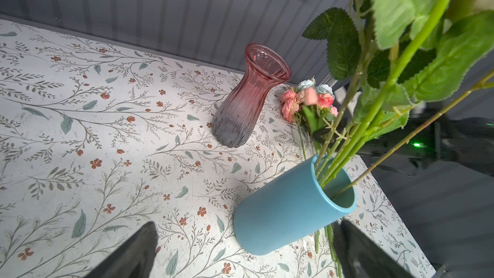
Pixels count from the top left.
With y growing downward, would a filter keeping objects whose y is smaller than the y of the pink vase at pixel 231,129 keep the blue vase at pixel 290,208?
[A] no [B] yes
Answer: A
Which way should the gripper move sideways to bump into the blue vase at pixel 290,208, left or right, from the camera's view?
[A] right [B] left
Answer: A
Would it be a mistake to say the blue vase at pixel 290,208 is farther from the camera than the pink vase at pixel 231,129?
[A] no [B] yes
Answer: B
